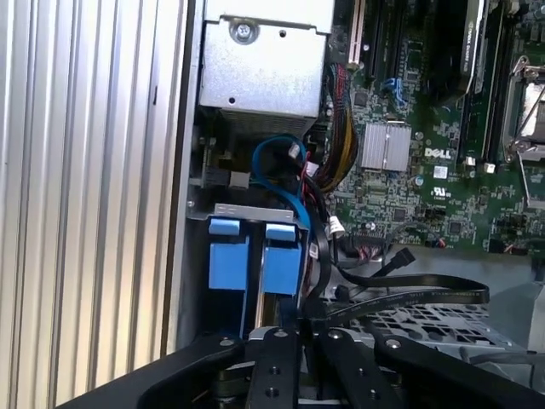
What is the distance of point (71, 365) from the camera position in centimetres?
35.0

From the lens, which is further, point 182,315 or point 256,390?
point 182,315

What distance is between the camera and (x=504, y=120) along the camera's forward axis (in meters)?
0.321

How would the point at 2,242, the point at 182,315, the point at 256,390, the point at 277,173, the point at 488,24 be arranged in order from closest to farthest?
1. the point at 256,390
2. the point at 182,315
3. the point at 277,173
4. the point at 488,24
5. the point at 2,242

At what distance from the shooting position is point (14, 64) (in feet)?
1.074

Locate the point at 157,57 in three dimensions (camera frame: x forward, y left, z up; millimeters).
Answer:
(334, 115, 150)

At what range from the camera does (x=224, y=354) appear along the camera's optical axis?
10.3 centimetres

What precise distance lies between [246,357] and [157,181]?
0.267 m

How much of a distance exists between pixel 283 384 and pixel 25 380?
39.4 cm

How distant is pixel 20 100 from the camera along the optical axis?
0.329 meters

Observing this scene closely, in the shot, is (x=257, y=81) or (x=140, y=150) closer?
(x=257, y=81)

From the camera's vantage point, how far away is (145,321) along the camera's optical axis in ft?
1.150

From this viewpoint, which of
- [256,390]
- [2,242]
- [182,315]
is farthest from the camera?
[2,242]

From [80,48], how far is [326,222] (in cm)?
29.6

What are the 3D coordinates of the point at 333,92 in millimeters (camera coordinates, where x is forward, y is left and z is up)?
(245, -44, 84)

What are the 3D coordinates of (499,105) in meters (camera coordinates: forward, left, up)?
(0.319, -0.217, 0.099)

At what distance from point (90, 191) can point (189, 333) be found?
19.0 cm

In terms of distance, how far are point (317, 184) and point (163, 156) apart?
17.6 cm

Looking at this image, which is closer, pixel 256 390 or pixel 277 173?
pixel 256 390

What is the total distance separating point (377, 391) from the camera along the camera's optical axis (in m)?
0.081

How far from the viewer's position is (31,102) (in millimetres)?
330

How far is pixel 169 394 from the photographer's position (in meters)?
0.091

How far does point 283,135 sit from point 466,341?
0.705 feet
